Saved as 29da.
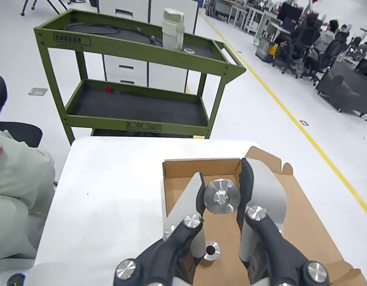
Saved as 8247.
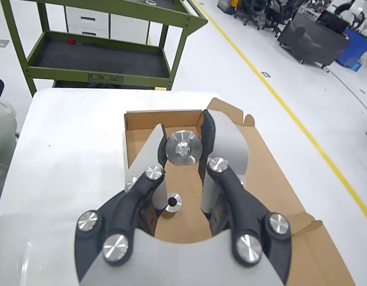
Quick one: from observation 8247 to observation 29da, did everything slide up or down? down
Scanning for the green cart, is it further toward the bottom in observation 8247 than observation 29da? no
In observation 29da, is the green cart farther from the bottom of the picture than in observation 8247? no
